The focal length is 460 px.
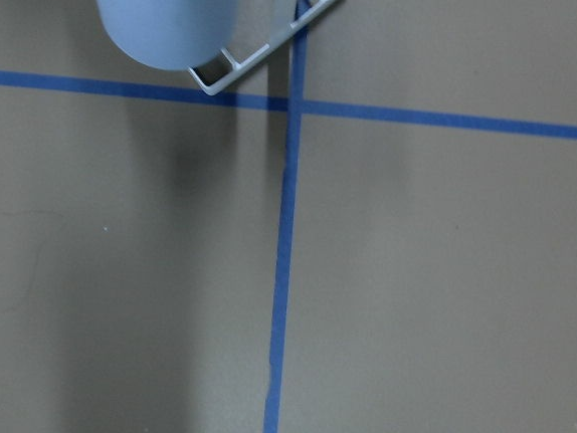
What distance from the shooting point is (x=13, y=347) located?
1.036ft

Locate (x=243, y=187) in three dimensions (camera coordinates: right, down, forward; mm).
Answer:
(-32, -21, 329)

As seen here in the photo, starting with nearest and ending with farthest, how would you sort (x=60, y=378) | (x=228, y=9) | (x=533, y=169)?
1. (x=228, y=9)
2. (x=60, y=378)
3. (x=533, y=169)

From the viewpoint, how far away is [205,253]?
12.86 inches

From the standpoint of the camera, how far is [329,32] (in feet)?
1.101

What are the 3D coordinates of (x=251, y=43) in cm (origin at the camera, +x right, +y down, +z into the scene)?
(-2.6, -12.4, 32.9)

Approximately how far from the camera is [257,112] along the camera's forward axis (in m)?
0.331

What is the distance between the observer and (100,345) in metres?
0.321

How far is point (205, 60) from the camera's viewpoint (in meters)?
0.269

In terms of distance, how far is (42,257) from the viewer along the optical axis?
0.318m

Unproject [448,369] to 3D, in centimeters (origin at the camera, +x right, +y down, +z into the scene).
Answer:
(11.7, 11.1, 34.1)

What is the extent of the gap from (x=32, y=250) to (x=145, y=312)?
3.45 inches

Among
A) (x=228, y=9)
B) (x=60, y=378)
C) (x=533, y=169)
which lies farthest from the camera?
(x=533, y=169)

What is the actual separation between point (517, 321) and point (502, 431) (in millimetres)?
81

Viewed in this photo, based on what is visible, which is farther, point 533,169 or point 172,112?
point 533,169

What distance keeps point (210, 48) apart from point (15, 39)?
0.523ft

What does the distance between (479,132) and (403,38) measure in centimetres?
9.0

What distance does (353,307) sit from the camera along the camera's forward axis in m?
0.336

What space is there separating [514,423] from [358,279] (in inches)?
6.22

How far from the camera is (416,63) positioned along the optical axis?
34.1 centimetres

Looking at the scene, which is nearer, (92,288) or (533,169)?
(92,288)

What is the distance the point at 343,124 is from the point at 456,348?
0.184 m

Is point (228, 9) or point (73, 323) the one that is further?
point (73, 323)
